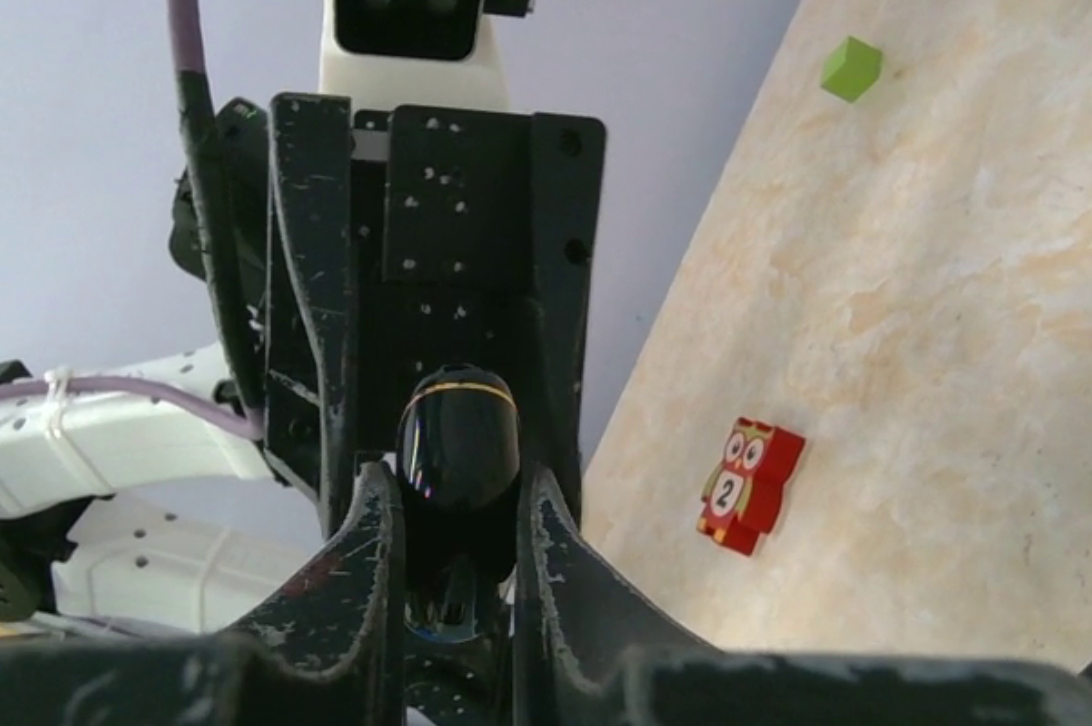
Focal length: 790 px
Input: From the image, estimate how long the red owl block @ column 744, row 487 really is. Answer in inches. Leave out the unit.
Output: 2.7
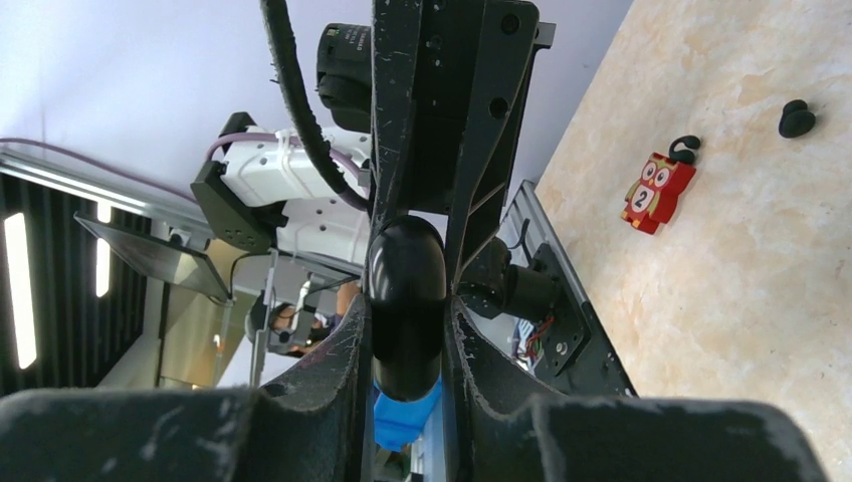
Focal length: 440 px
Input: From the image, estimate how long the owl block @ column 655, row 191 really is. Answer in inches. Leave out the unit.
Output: 2.6
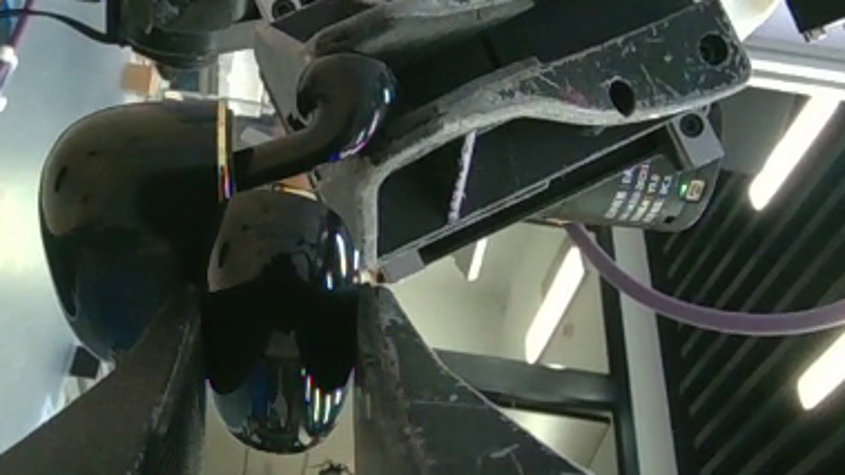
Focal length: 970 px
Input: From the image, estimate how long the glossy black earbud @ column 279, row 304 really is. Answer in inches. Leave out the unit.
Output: 1.4
